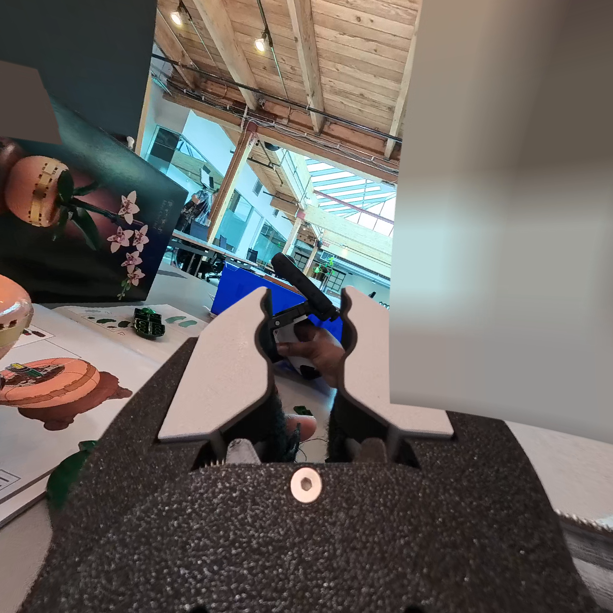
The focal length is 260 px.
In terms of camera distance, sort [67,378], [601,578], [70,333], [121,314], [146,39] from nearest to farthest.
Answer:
[601,578] → [67,378] → [70,333] → [121,314] → [146,39]

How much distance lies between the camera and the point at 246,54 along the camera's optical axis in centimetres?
372.5

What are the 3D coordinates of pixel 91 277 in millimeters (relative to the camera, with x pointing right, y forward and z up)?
(-260, 310, 35)

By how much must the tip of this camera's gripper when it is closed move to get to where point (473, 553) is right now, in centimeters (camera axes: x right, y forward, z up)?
(2.7, -10.3, -4.8)

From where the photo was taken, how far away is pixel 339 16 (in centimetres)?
266.4

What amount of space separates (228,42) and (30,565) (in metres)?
4.964

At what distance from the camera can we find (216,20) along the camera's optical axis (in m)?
3.099

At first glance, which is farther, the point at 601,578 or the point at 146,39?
the point at 146,39

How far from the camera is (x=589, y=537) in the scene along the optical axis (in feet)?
0.326

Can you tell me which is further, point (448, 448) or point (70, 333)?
point (70, 333)

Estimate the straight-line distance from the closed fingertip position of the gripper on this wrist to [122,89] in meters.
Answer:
0.481

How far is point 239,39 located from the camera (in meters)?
3.529

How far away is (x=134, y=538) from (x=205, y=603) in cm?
1.6

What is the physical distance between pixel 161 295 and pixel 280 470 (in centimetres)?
52.9

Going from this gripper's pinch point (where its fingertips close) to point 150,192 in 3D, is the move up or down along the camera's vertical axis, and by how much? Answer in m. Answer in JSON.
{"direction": "up", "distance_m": 0.139}

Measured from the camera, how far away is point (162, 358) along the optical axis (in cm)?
26.6

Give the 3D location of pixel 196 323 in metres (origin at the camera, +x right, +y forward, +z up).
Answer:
(-0.182, 0.425, -0.029)

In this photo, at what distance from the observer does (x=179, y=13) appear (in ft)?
11.046

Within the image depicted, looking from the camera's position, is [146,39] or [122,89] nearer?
[122,89]

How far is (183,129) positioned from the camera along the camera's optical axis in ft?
15.840

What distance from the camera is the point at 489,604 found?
0.037m

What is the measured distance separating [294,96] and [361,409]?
5264 millimetres

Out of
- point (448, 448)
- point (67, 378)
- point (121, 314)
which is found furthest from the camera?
point (121, 314)

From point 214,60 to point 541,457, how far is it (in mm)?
5835

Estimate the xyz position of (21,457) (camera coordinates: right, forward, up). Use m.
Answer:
(-0.137, 0.123, -0.072)

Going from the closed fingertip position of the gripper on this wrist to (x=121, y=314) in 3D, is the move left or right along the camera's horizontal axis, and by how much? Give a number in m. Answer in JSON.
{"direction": "left", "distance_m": 0.236}

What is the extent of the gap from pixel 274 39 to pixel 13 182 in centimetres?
452.9
